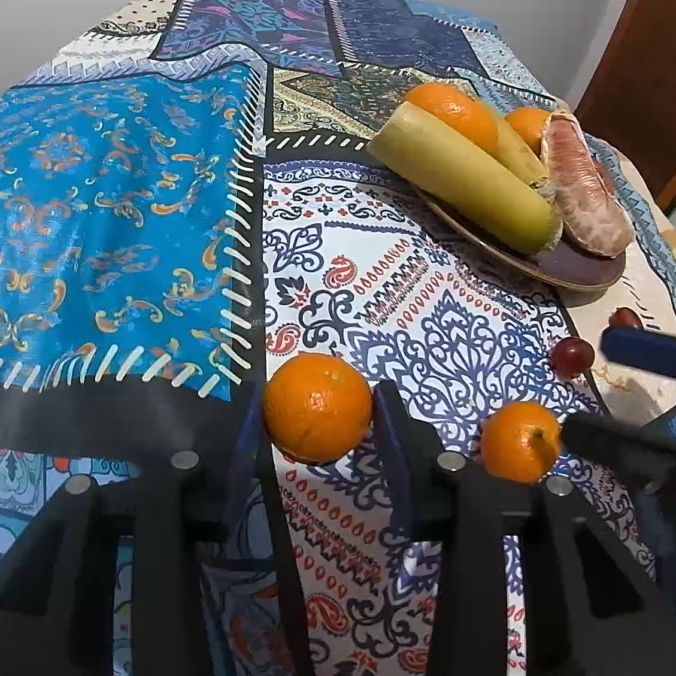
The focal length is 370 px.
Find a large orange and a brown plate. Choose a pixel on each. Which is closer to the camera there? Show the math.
Large orange: pixel (317, 415), depth ≈ 10.5 cm
Brown plate: pixel (582, 270), depth ≈ 18.6 cm
Depths: 10.5 < 18.6
Answer: large orange
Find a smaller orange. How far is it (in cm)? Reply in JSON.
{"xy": [520, 442], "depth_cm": 11.1}
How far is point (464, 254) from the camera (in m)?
0.190
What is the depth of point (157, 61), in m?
0.260
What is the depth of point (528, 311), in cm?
17.6
